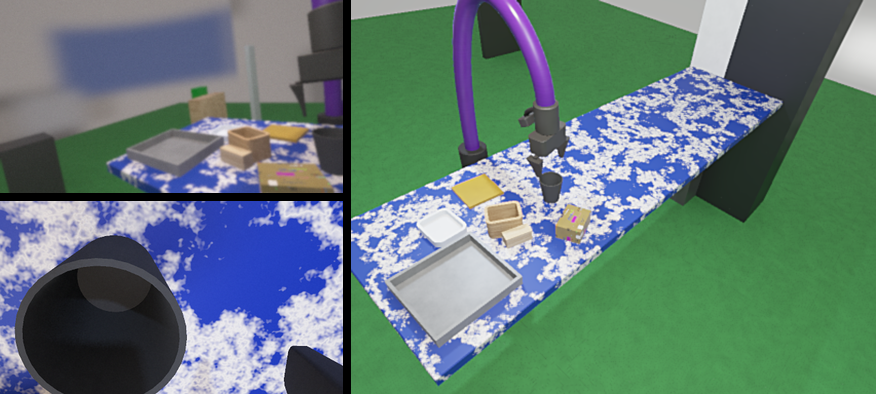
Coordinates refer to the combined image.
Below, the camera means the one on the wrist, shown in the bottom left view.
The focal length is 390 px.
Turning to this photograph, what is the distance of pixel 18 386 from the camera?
25.3 cm

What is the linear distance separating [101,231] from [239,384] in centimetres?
13.3

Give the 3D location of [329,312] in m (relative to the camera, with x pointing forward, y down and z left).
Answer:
(0.245, 0.009, -0.096)

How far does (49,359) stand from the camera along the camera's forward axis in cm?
17.3

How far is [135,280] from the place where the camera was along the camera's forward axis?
225mm

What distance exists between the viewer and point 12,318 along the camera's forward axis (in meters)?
0.23

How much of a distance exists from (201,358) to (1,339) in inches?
4.90

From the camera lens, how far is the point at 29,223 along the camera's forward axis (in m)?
0.21

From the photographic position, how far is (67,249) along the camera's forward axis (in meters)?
0.22

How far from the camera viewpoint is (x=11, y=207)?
0.684ft

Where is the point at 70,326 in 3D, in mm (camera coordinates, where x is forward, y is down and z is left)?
(200, 15, 52)

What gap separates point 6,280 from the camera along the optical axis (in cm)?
22.4

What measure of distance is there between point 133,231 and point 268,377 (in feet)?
0.43

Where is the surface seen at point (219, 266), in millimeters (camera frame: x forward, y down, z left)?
(229, -18, -28)

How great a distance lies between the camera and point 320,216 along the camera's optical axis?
22.1 cm
